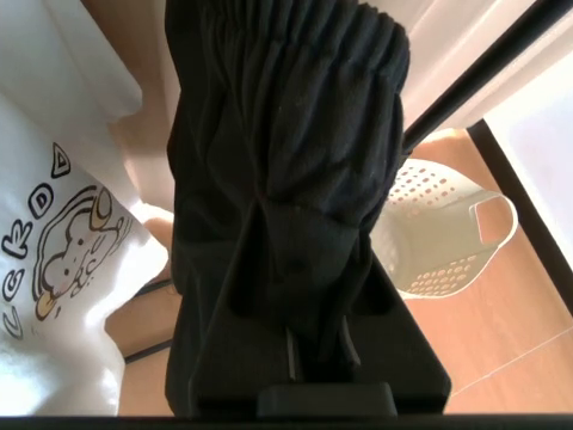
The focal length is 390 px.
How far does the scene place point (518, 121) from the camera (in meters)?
1.466

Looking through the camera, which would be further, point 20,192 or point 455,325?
point 455,325

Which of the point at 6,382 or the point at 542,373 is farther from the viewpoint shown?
the point at 542,373

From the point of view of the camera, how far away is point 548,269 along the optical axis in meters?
1.507

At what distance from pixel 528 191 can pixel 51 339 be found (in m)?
1.612

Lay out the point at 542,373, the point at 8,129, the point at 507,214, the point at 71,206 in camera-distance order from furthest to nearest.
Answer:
the point at 542,373 > the point at 507,214 > the point at 71,206 > the point at 8,129

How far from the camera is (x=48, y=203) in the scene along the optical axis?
1.104 ft

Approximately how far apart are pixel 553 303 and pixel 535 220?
31.2cm

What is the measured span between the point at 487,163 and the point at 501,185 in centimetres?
11.0

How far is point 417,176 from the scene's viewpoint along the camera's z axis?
1.224m

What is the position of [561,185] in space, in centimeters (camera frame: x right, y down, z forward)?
(94.3, -10.1, 137.7)

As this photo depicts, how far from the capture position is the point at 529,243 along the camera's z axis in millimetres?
1558

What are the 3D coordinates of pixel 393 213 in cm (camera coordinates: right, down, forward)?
(37.5, -0.7, 139.6)

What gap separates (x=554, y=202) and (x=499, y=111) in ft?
1.288

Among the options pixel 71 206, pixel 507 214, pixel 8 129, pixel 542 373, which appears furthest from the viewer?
pixel 542 373

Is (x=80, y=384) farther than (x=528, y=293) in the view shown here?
No

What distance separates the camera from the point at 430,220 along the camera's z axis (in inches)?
50.86

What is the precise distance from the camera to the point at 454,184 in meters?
1.180

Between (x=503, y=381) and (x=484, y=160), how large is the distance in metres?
0.864

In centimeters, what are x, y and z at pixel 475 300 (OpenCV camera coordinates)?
(67.3, 30.4, 142.0)

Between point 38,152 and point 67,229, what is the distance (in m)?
0.106

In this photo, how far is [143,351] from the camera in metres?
1.074

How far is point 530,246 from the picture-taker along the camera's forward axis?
155.7 centimetres
